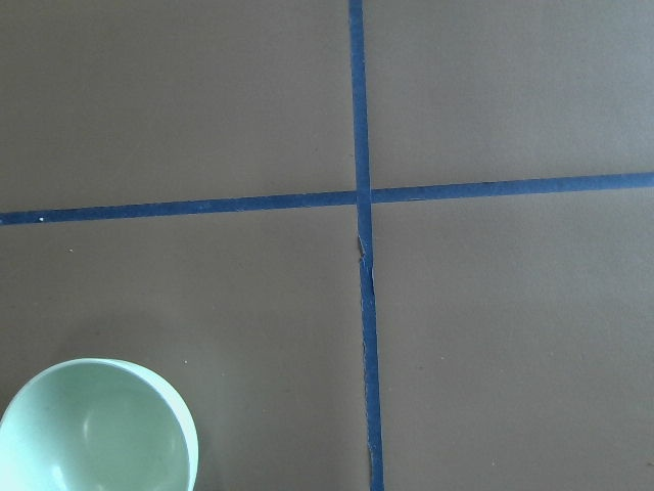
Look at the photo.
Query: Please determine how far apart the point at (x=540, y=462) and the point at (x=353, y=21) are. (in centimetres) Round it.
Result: about 34 centimetres
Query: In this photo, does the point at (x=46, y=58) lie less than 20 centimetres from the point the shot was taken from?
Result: no
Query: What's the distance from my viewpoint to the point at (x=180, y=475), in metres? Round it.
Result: about 0.34 metres
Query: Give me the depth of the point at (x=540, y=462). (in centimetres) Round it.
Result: about 33 centimetres
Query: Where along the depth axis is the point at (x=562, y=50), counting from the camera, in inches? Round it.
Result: about 13 inches
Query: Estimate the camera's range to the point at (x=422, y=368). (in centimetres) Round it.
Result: about 34 centimetres
